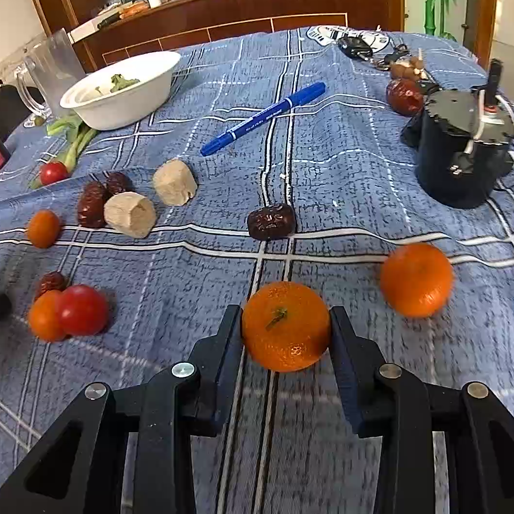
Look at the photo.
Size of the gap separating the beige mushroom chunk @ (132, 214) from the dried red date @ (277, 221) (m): 0.067 meters
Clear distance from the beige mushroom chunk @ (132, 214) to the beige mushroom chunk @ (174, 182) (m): 0.010 meters
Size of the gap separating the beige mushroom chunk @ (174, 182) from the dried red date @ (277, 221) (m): 0.056 meters
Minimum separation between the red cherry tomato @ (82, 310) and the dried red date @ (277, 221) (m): 0.090 meters
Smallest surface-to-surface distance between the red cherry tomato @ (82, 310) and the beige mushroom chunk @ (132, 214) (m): 0.045 meters
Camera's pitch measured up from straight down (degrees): 35 deg
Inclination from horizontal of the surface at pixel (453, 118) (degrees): 7 deg
